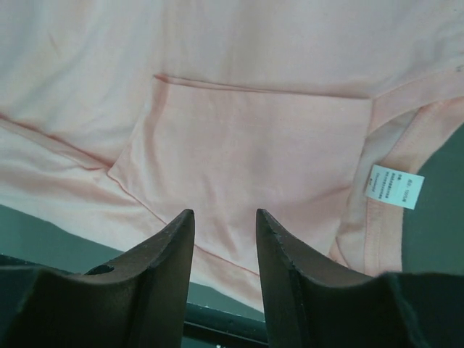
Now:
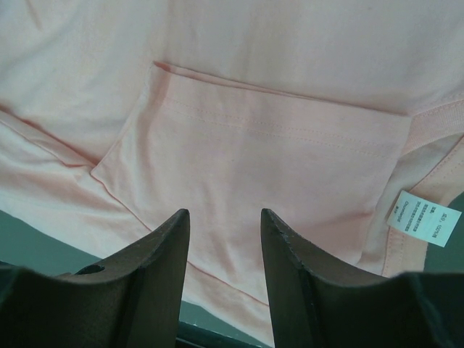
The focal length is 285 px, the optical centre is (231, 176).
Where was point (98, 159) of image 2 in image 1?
[113, 161]
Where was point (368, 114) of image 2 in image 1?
[335, 101]
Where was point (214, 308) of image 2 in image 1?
[221, 285]
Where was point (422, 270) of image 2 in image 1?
[400, 234]
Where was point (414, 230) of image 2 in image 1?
[386, 197]
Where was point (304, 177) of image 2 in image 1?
[288, 160]
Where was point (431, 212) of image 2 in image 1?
[398, 179]
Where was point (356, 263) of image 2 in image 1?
[338, 233]
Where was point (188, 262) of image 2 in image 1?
[196, 246]
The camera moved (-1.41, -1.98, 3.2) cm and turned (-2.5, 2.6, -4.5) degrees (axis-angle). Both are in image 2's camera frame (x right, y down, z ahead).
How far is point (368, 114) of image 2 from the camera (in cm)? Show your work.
Match in image 1: (335, 101)
Lens distortion: small
Without the rotation = (335, 101) rotated by (2.5, -2.6, 4.5) degrees = (328, 97)
Shift in x = 328 − 368 = -40 px
Pixels from centre = 328 − 231 = 97 px
Depth = (focal length × move right − pixels from centre × move ahead) ÷ shift = (285 × (-1.41) − 97 × 3.2) ÷ (-40) = (-401.85 − 310.4) ÷ (-40) = -712.25 ÷ (-40) = 17.8 cm
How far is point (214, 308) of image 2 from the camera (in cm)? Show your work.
Match in image 1: (221, 285)
Lens distortion: small
Without the rotation = (221, 285) rotated by (2.5, -2.6, 4.5) degrees = (200, 270)
Shift in y = 270 − 308 = -38 px
Pixels from centre = 270 − 176 = 94 px
Depth = (focal length × move down − pixels from centre × move ahead) ÷ shift = (285 × (-1.98) − 94 × 3.2) ÷ (-38) = (-564.3 − 300.8) ÷ (-38) = -865.1 ÷ (-38) = 22.8 cm
